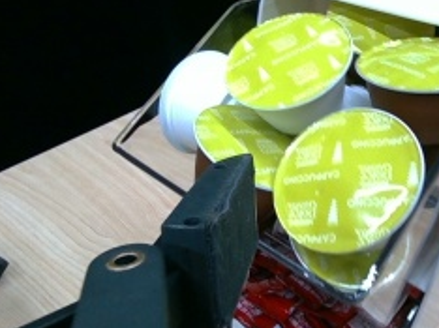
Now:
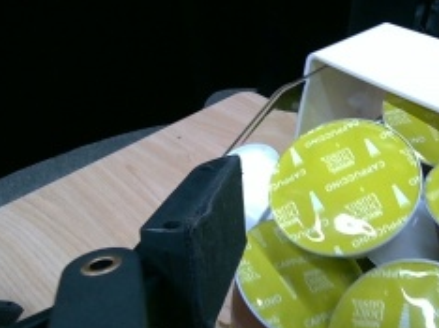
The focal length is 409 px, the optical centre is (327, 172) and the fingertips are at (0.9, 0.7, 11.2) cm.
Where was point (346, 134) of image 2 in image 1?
[290, 24]
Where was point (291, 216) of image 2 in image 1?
[243, 86]
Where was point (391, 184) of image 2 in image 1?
[327, 54]
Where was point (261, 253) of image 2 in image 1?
[218, 123]
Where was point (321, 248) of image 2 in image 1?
[267, 104]
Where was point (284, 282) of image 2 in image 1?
[238, 142]
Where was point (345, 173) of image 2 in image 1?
[288, 50]
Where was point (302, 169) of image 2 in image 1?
[252, 53]
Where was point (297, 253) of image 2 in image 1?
[250, 126]
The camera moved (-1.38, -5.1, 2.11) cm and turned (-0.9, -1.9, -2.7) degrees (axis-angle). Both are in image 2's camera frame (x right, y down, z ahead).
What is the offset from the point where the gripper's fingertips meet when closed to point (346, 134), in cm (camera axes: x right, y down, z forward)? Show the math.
In image 1: (290, 24)
Lens distortion: small
Without the rotation = (290, 24) rotated by (0.9, 1.9, 2.7) degrees = (311, 16)
Shift in y = 16 − 134 = -118 px
Pixels from centre = 16 − 172 = -156 px
Depth = (focal length × move down − pixels from centre × move ahead) / shift = (409 × (-5.1) − (-156) × 2.11) / (-118) = (-2085.9 − (-329.16)) / (-118) = -1756.74 / (-118) = 14.9 cm
Right of the camera = (x − centre x) × depth / focal length = (346 − 327) × 14.9 / 409 = 0.7 cm
Down from the camera = (y − centre y) × depth / focal length = (134 − 172) × 14.9 / 409 = -1.4 cm
From the fingertips = (right, down, depth) − fingertips = (0.7, -1.4, 14.9) − (0.9, 0.7, 11.2) = (-0.2, -2.1, 3.7) cm
Is that point where the fingertips would close? no
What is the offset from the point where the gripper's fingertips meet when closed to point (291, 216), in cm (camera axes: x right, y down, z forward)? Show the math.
In image 1: (243, 86)
Lens distortion: small
Without the rotation = (243, 86) rotated by (0.9, 1.9, 2.7) degrees = (261, 76)
Shift in y = 76 − 216 = -140 px
Pixels from centre = 76 − 172 = -96 px
Depth = (focal length × move down − pixels from centre × move ahead) / shift = (409 × (-5.1) − (-96) × 2.11) / (-140) = (-2085.9 − (-202.56)) / (-140) = -1883.34 / (-140) = 13.5 cm
Right of the camera = (x − centre x) × depth / focal length = (291 − 327) × 13.5 / 409 = -1.2 cm
Down from the camera = (y − centre y) × depth / focal length = (216 − 172) × 13.5 / 409 = 1.5 cm
From the fingertips = (right, down, depth) − fingertips = (-1.2, 1.5, 13.5) − (0.9, 0.7, 11.2) = (-2.1, 0.8, 2.3) cm
Is that point where the fingertips would close? no
